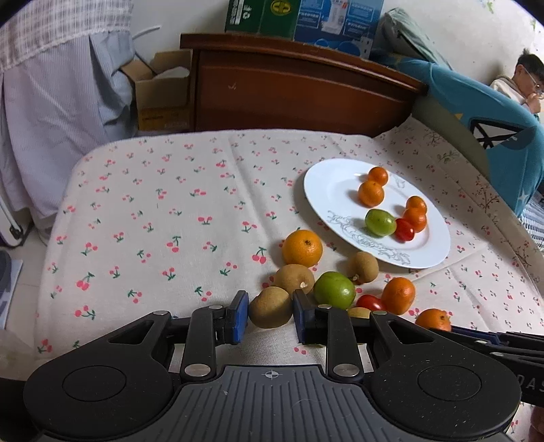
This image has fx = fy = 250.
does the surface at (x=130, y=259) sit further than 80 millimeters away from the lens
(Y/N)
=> Y
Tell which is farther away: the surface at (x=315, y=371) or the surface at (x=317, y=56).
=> The surface at (x=317, y=56)
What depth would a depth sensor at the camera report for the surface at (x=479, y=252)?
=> About 282 millimeters
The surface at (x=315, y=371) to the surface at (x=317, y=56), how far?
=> About 450 millimeters
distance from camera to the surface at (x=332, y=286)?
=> About 180 millimeters
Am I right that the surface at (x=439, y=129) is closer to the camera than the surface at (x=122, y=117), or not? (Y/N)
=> Y
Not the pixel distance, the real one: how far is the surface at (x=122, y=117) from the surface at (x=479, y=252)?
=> About 758 millimeters
